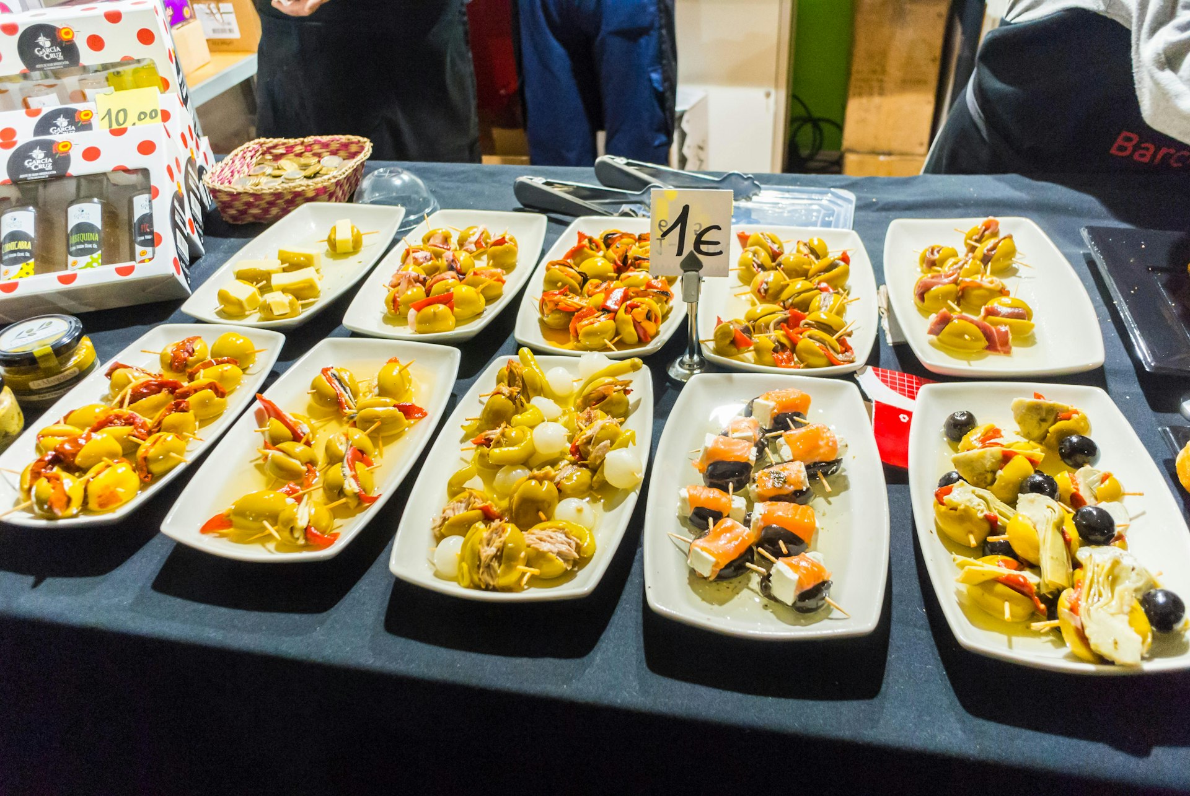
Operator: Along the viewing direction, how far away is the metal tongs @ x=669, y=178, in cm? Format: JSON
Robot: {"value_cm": 99.9}
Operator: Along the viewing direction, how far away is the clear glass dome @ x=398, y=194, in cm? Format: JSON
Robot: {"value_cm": 104.5}
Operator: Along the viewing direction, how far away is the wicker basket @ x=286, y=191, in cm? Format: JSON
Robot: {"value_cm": 99.0}
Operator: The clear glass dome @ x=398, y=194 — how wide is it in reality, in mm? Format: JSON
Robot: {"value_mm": 96}
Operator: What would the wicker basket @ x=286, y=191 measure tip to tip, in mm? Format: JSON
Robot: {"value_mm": 194}
